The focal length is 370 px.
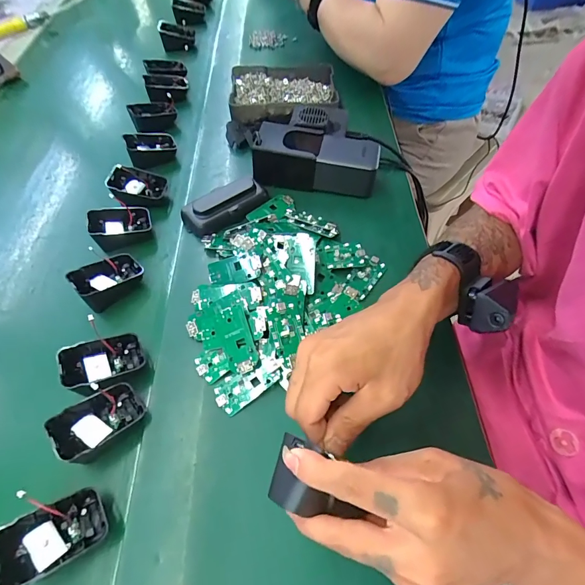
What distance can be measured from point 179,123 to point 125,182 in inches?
7.26

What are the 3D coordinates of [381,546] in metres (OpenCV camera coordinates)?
(0.047, 0.135, 0.196)

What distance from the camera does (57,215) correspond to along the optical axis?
49.8cm

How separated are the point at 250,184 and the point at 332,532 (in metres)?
0.38

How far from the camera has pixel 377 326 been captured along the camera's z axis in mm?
251

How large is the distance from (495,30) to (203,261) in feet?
2.13

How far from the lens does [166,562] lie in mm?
273

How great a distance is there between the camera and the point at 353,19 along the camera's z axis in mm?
585

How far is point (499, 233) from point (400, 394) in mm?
208

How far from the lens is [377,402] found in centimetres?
24.5

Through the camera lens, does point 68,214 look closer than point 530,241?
No

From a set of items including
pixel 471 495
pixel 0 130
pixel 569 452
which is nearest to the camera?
pixel 471 495

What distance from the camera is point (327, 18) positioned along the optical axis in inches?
23.15

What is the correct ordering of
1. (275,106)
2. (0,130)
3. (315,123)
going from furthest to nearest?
(0,130) > (275,106) > (315,123)

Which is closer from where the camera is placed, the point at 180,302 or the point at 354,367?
the point at 354,367

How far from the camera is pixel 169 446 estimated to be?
0.32 metres

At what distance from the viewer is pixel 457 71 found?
2.156 ft

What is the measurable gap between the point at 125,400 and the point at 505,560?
0.30 meters

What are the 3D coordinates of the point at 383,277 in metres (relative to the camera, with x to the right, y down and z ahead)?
(0.101, -0.017, 0.413)

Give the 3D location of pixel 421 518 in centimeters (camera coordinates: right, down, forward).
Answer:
(6.3, 11.1, 18.2)

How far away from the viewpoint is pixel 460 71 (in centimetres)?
66.0

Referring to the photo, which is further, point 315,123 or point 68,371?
point 315,123

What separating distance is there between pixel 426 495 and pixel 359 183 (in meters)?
0.37
